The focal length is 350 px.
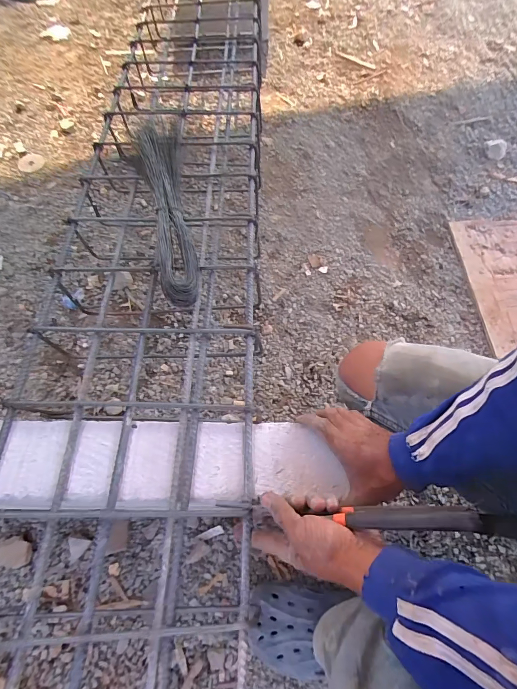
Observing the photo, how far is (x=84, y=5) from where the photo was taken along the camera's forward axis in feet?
4.308

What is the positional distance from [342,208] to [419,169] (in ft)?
0.960

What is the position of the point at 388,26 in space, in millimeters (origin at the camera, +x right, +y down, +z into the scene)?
(514, -1261, 1400)

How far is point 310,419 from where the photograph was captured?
45.8 centimetres

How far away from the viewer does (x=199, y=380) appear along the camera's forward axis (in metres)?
0.725

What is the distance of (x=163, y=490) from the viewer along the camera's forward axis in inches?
17.19

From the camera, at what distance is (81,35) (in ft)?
4.107

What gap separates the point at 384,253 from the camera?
0.881m

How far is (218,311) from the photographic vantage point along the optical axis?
799 millimetres

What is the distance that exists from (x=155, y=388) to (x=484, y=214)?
92.4 cm

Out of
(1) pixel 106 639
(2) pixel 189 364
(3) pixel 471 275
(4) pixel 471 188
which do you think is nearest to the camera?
(1) pixel 106 639

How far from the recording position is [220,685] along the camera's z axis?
1.650ft

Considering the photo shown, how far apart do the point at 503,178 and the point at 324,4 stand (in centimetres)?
112.8

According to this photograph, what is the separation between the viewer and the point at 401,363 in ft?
1.593

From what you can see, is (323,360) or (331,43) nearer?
(323,360)

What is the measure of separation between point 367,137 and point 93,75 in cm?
91.6

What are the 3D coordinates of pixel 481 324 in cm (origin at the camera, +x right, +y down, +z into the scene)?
(48.6, -4.4, 77.2)

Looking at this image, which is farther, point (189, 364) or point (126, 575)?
point (189, 364)

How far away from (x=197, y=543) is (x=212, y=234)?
681 mm

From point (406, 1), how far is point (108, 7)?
1241 millimetres

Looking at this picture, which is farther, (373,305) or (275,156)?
(275,156)

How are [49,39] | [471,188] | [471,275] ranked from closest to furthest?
[471,275], [471,188], [49,39]

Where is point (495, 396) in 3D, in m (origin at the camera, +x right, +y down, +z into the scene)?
(0.223, 0.049, 0.332)
